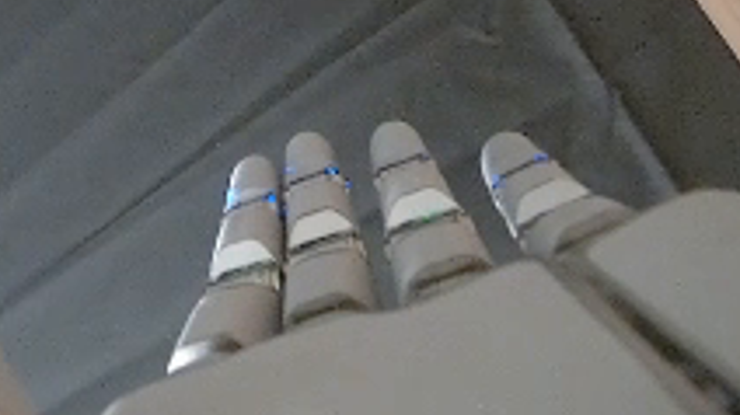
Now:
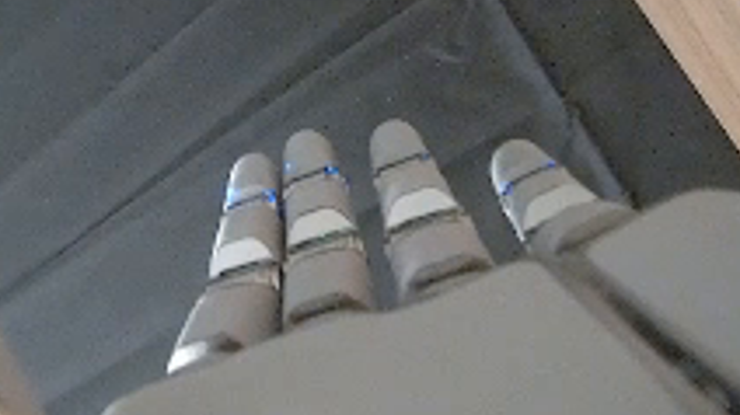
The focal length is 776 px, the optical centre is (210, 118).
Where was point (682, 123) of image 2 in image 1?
[730, 103]
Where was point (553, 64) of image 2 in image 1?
[593, 43]
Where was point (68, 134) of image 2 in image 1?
[95, 120]
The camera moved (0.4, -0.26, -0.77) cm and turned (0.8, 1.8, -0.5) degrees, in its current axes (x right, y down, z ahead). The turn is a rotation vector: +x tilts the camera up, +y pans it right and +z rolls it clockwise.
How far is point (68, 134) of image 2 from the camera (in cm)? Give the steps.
Match in image 1: (95, 120)
Lens distortion: small
Corrected for the turn = (95, 120) rotated by (-0.8, -1.8, 0.5) degrees = (70, 130)
Disparity in y = 130 - 134 = -4 px, too small to triangulate
Depth ≈ 67.1 cm
